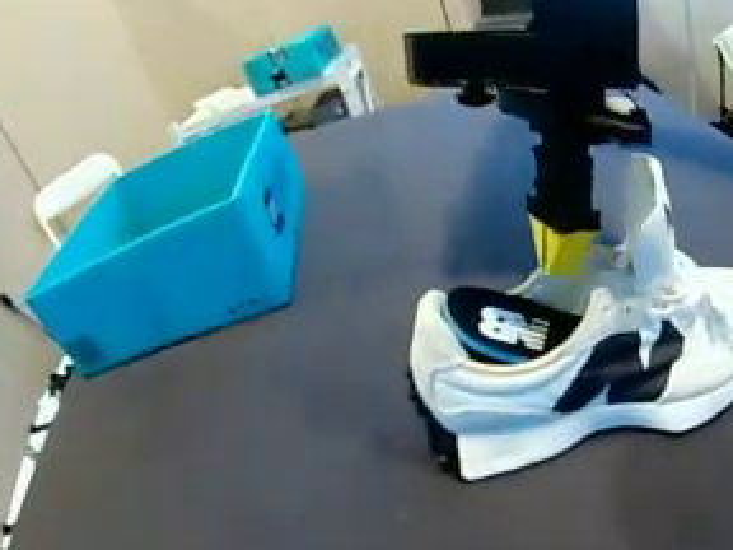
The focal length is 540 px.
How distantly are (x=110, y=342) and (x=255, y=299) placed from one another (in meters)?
0.194

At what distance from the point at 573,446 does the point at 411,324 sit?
0.204 metres

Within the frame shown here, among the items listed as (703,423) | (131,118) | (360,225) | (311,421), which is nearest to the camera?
(703,423)

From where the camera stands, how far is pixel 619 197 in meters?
0.582

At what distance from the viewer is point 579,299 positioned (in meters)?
0.347

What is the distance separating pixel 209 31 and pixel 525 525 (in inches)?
103.59

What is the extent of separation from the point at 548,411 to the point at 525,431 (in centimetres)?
2.2

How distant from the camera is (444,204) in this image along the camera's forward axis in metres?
0.676

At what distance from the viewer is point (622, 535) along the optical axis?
0.889ft

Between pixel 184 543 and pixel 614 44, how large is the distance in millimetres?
439

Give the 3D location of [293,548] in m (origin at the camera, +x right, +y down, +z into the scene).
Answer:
(-0.052, 0.188, 0.337)

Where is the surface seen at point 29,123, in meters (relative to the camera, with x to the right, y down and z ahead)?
(-1.586, -0.821, 2.161)

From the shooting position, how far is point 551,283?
34.5 centimetres

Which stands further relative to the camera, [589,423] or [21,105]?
[21,105]

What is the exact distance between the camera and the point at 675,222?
0.513 m

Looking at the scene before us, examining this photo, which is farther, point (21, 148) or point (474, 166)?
point (21, 148)

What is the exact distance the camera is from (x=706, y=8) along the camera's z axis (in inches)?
73.31

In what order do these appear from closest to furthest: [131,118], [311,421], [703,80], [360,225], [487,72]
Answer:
[487,72] → [311,421] → [360,225] → [703,80] → [131,118]

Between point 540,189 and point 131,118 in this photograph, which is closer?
point 540,189

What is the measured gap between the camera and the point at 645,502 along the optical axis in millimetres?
284

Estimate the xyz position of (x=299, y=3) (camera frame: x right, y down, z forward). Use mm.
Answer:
(-309, -1278, 2270)

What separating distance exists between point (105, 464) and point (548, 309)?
438 millimetres

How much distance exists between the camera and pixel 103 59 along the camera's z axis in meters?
2.344
